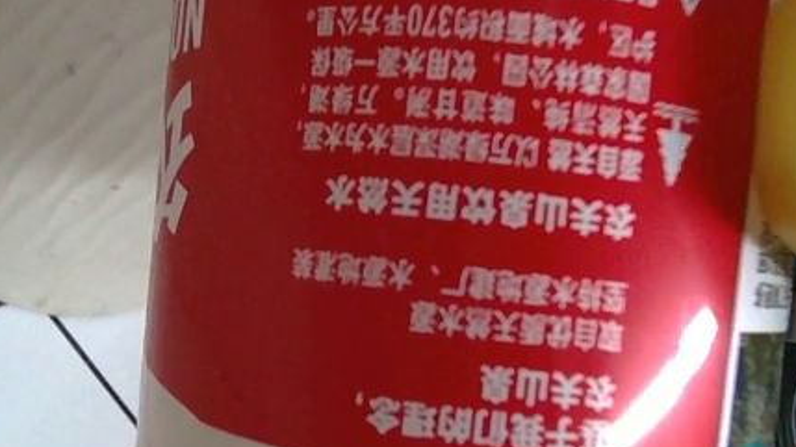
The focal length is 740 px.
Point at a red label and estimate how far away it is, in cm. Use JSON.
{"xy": [466, 41], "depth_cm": 5.1}
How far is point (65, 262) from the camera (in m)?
0.333
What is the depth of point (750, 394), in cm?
5.7
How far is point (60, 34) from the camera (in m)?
0.256
